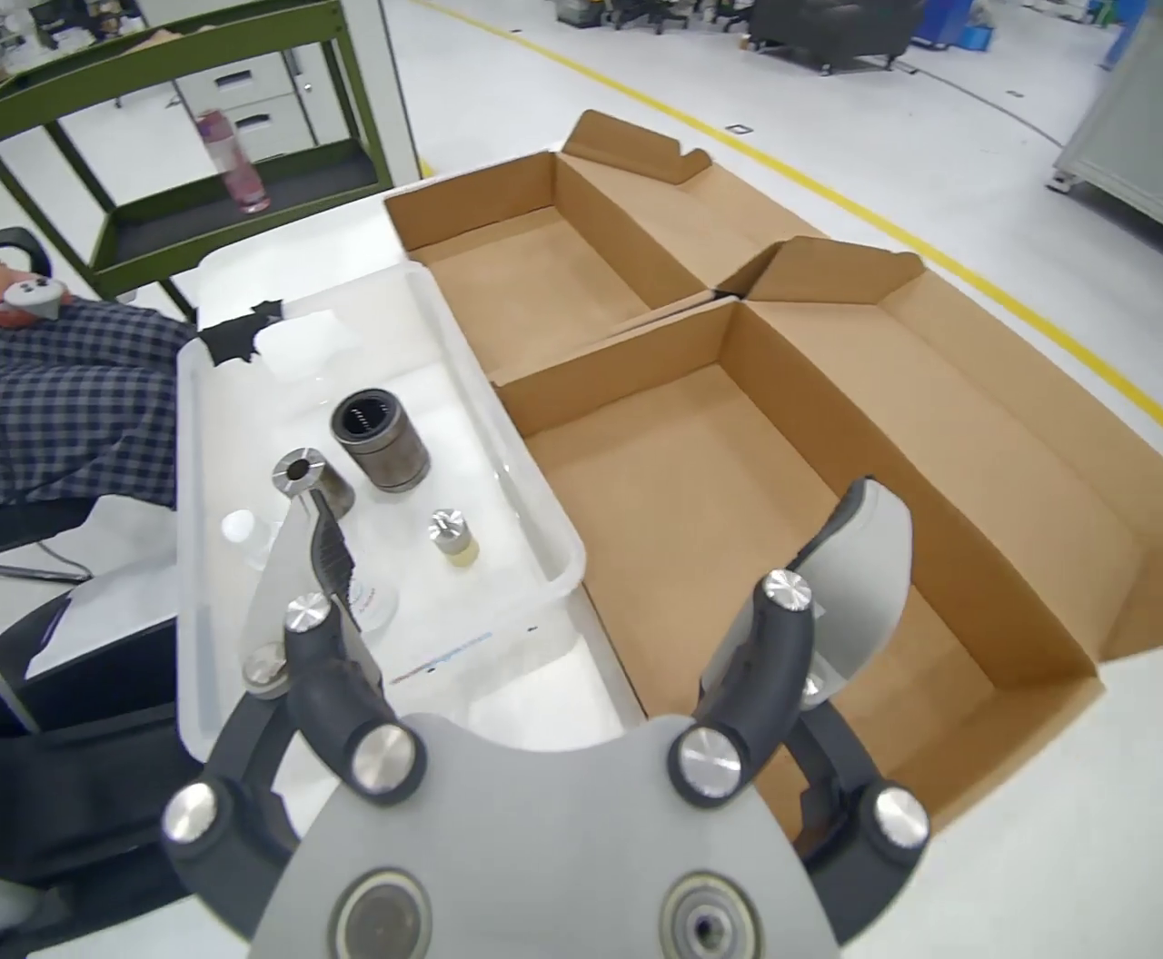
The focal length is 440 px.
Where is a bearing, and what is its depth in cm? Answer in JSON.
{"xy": [378, 442], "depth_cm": 30.0}
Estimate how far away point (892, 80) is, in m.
2.817
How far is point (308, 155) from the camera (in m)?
1.074
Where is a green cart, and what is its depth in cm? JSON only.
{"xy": [182, 71], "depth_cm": 65.3}
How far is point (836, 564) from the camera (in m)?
0.084
